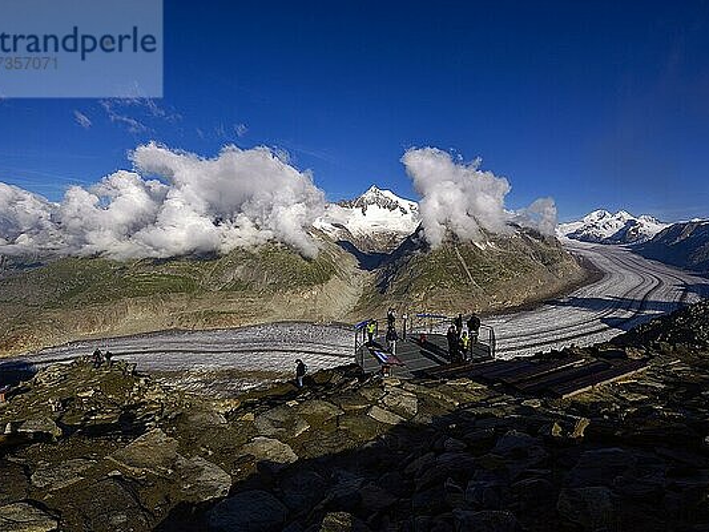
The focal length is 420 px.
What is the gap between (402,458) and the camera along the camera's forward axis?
27.5ft

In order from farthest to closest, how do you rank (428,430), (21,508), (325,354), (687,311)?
(325,354), (687,311), (428,430), (21,508)

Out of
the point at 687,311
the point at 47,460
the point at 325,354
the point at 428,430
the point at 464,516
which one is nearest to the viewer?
the point at 464,516

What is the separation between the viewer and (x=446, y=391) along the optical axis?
13.2 m

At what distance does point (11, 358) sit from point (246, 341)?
45.0 m

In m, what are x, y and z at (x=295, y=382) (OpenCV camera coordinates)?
(-2.58, 5.18, 18.66)

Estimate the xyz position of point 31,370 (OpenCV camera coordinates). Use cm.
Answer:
(-4700, 1530, 6207)

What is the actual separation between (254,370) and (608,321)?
5444 centimetres

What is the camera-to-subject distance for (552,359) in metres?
17.3

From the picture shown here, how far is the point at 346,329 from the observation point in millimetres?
70078

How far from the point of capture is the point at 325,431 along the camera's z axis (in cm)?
1019

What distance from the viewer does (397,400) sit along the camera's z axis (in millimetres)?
11903

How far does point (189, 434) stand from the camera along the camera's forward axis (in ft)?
31.5

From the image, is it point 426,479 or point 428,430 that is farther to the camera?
point 428,430

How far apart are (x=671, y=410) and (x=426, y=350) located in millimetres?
14516

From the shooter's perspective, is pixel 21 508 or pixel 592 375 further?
pixel 592 375

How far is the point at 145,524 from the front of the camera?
6.36m

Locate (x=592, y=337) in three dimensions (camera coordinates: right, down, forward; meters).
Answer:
(32.84, 9.91, 57.44)

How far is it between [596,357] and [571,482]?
14.0 metres

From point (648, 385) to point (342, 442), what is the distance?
9.54 m

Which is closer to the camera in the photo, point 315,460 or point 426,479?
point 426,479

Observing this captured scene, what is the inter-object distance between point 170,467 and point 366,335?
20.4 meters

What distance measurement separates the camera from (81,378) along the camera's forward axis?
25232mm
